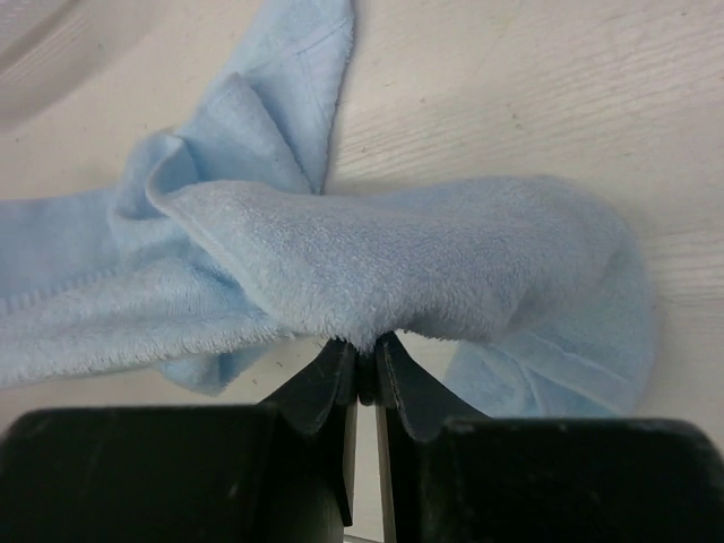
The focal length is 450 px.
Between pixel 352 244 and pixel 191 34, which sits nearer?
pixel 352 244

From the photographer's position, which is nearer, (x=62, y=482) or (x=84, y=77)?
(x=62, y=482)

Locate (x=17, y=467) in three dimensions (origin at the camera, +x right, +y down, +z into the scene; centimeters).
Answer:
(-2.5, 1.3, 3.1)

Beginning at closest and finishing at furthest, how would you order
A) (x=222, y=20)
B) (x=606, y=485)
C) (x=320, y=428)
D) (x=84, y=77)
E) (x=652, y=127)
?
(x=606, y=485) < (x=320, y=428) < (x=652, y=127) < (x=222, y=20) < (x=84, y=77)

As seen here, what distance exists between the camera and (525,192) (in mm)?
188

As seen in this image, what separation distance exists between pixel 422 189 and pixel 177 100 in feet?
0.607

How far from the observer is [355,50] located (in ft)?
0.733

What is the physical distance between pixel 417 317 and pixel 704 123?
132mm

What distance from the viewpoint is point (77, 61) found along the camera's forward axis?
1.098 ft

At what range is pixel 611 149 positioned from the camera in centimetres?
18.0

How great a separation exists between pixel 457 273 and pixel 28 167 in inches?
17.42

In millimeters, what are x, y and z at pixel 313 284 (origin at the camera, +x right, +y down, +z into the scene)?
(-17, 2, 136)

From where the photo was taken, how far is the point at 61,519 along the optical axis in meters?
0.029

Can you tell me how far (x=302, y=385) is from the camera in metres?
0.091

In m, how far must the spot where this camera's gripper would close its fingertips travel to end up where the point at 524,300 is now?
0.060

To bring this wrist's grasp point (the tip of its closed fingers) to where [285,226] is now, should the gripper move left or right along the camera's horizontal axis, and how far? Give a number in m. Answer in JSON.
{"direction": "left", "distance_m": 0.028}

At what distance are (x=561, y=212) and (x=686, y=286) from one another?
58 millimetres

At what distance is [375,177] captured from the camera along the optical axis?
235mm

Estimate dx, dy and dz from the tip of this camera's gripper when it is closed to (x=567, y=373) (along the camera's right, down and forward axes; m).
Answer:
(0.089, 0.025, 0.048)

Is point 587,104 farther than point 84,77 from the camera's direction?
No

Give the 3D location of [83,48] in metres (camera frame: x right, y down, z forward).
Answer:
(-0.215, -0.172, 0.328)

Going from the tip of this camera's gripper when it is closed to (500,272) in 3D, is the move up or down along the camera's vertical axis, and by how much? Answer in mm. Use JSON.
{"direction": "up", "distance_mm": 20}

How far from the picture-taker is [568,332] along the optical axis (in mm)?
195

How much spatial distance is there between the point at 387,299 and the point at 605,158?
0.118 meters

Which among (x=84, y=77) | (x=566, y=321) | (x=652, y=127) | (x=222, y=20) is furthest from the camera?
(x=84, y=77)

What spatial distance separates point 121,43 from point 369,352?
1.023ft

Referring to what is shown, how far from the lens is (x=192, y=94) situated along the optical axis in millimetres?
284
